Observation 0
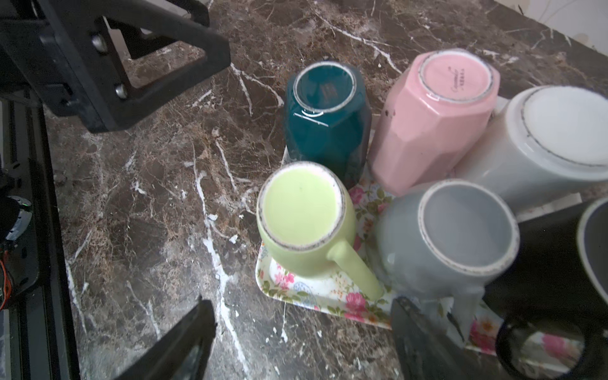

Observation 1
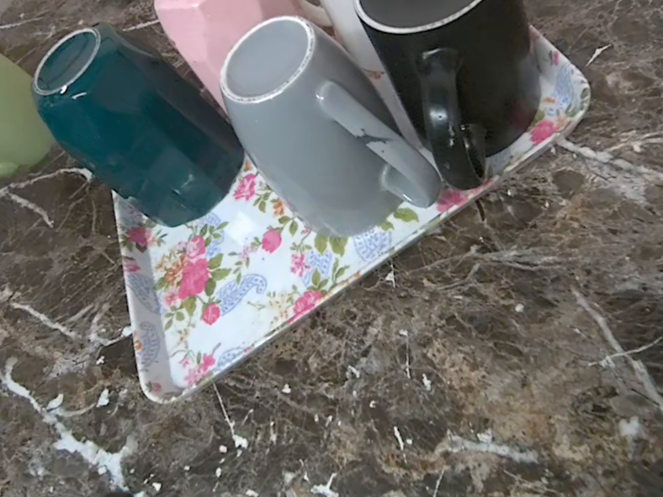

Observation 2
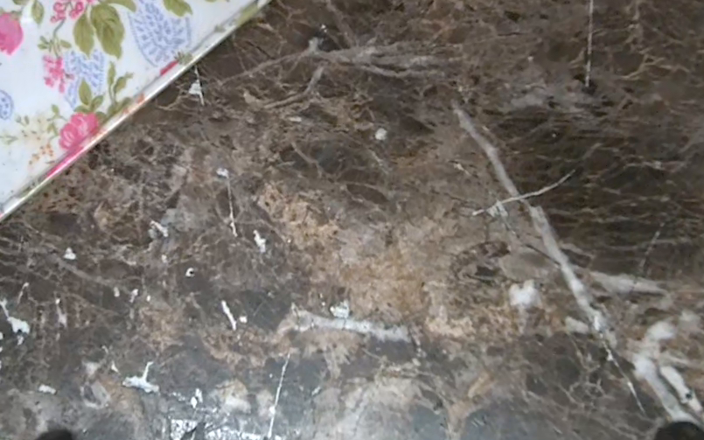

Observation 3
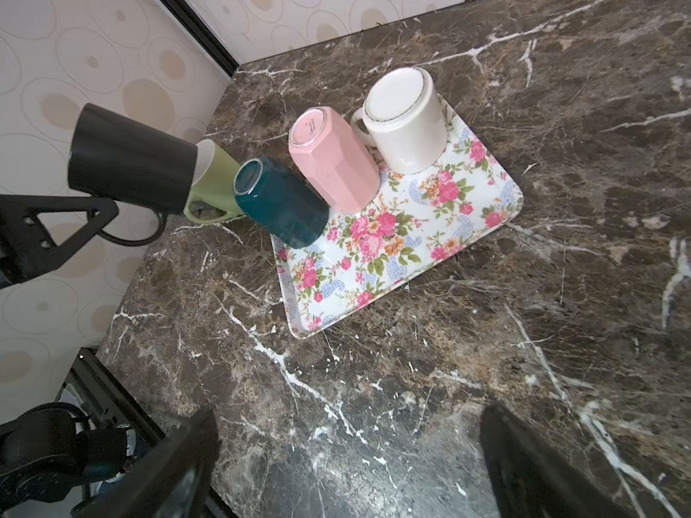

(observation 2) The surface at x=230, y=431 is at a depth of 224 mm.
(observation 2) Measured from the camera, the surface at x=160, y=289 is 228 mm away.
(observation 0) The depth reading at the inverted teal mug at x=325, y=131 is 159 mm.
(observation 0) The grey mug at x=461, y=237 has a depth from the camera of 120 mm.
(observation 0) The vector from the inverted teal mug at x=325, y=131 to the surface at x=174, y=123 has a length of 273 mm.
